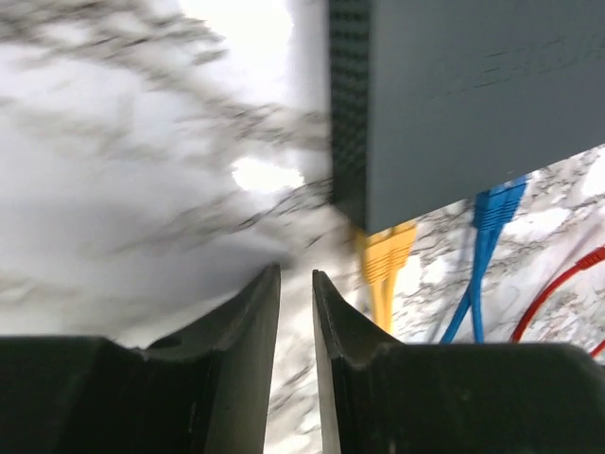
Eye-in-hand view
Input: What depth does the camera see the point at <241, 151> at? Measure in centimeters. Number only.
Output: 12.1
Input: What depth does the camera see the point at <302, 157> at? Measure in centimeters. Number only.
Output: 13.4
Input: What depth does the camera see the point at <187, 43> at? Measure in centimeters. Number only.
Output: 9.9
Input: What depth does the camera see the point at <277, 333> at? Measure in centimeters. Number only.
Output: 17.3
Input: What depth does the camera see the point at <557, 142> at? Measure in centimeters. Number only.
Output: 16.3
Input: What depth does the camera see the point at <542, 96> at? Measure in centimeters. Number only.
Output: 14.2
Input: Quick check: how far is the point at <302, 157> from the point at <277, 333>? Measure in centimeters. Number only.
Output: 8.5
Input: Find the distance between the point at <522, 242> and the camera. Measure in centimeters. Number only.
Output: 24.8
